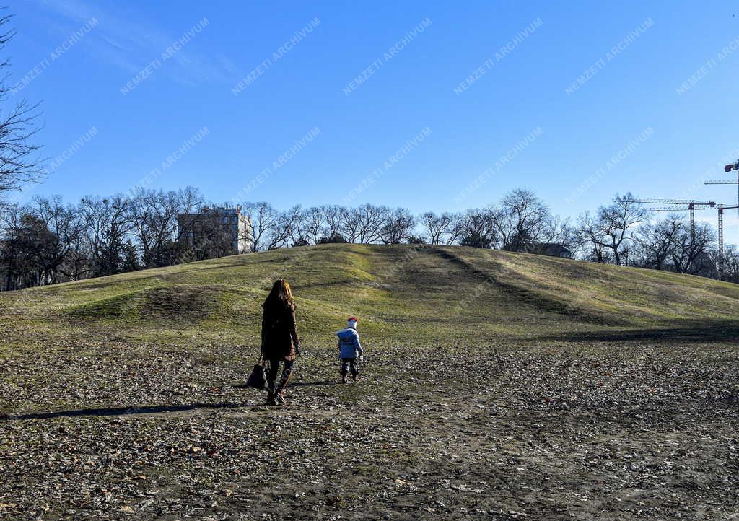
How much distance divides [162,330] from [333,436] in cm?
2077

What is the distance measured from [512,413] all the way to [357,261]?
5777 centimetres

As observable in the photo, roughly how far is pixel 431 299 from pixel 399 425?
4107cm

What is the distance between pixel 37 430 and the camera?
10039 millimetres

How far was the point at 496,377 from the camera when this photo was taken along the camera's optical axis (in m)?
18.0

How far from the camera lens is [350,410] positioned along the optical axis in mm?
12609

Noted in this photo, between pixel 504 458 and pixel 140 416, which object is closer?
pixel 504 458

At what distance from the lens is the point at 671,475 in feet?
26.8

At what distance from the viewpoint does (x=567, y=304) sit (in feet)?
164

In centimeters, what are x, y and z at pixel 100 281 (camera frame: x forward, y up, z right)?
(5575, -213, -2691)

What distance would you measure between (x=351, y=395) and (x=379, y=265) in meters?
55.4

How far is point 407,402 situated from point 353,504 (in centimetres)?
713

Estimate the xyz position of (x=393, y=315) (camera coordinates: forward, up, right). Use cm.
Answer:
(4259, -422, 185)

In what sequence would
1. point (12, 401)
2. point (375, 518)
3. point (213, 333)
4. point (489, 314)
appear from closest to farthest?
point (375, 518) < point (12, 401) < point (213, 333) < point (489, 314)

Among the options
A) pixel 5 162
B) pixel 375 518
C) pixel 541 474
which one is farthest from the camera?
pixel 5 162

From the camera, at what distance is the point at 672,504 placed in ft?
23.0

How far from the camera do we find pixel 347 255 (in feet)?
243

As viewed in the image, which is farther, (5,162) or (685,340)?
(685,340)

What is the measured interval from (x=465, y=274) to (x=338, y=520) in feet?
196

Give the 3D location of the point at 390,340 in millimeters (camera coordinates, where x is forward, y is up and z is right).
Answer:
(29625, -4241, 1132)

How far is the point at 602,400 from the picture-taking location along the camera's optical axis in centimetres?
1441

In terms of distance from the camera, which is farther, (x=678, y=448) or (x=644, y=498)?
(x=678, y=448)

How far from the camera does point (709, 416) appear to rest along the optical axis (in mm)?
12500
